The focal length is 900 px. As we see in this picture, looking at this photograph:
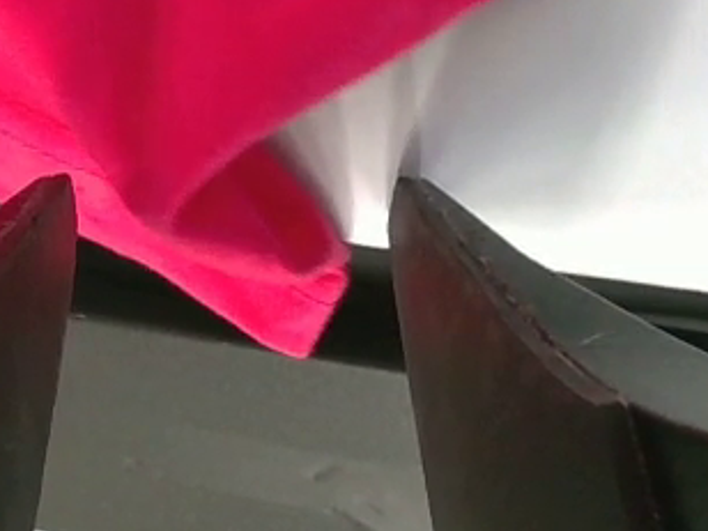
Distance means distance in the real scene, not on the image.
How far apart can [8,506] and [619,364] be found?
7.4 cm

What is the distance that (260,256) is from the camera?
0.526ft

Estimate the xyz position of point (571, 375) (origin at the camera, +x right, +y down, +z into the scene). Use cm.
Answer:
(1.8, 0.9, 8.0)

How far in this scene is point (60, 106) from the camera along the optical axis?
0.14 meters

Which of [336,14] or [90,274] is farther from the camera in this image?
[90,274]

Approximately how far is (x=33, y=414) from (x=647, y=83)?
0.11m

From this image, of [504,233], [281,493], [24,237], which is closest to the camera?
[24,237]

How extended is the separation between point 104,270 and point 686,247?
120mm

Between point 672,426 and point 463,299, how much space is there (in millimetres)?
48

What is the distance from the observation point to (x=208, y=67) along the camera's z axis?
0.14 metres

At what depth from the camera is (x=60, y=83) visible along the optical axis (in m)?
0.13

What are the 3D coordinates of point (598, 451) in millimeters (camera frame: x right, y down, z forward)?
(19, 14, 73)

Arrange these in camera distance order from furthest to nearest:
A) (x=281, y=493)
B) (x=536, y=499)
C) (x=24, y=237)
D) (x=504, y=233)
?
(x=281, y=493) → (x=504, y=233) → (x=24, y=237) → (x=536, y=499)

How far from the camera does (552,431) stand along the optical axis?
0.08 meters

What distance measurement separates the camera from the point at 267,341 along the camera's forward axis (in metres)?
0.18

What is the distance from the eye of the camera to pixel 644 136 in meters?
0.16

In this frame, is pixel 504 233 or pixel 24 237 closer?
pixel 24 237

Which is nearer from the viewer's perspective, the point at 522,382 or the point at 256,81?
the point at 522,382

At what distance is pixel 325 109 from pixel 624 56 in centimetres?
5.1

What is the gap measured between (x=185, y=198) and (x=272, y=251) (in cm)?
2.0

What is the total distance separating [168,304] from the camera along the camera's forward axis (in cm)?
20.0

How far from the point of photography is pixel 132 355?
8.13 inches

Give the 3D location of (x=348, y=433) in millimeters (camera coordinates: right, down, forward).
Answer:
(-2, 39, 211)
